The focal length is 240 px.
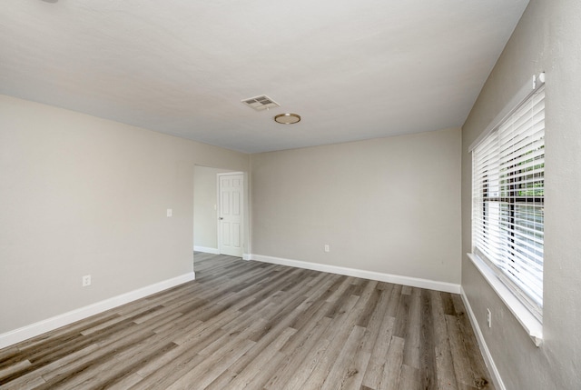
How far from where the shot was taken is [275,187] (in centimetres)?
520

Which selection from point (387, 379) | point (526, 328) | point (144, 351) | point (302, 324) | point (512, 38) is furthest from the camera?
point (302, 324)

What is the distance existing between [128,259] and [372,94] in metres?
3.71

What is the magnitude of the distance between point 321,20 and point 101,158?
3126 mm

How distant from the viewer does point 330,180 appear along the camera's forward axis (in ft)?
14.9

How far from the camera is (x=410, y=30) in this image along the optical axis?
1460mm

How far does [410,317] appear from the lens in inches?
112

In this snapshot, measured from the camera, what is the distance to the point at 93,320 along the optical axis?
9.22ft

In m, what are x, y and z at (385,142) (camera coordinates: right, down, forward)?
(1.61, -0.89, 4.05)

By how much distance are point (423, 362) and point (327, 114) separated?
267 centimetres

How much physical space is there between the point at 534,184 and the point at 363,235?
299 centimetres

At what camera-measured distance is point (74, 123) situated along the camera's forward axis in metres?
2.82

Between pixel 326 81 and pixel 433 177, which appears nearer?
pixel 326 81

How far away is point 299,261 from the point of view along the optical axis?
16.1ft

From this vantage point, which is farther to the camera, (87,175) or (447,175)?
(447,175)

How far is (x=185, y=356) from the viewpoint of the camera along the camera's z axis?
7.10 feet

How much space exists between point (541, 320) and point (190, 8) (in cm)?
242

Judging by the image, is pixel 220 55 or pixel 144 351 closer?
pixel 220 55

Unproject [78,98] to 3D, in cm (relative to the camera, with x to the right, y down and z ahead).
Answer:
(-216, -98, 244)

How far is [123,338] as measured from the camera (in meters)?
2.46

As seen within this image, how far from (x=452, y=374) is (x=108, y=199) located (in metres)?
4.10

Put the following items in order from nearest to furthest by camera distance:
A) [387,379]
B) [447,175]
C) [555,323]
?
[555,323] < [387,379] < [447,175]

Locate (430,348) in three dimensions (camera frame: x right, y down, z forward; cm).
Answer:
(133, 145, 227)
